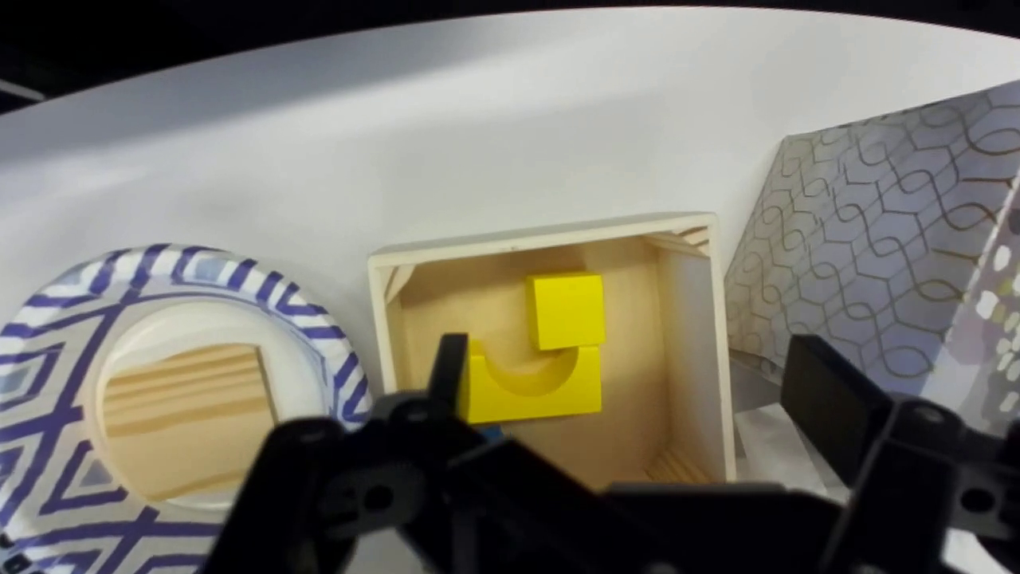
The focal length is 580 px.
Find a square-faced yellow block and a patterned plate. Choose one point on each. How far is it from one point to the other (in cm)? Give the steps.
Square-faced yellow block: at (564, 293), depth ≈ 24.1 cm
Patterned plate: at (83, 527), depth ≈ 23.7 cm
Gap across the image ≈ 21.7 cm
Depth gap = 24.1 - 23.7 = 0.4 cm
Distance = sqrt(gap across the image^2 + depth gap^2) = sqrt(21.7^2 + 0.4^2) = 21.7 cm
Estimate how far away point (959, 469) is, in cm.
9.2
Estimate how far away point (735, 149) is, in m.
0.278
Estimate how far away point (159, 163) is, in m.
0.249
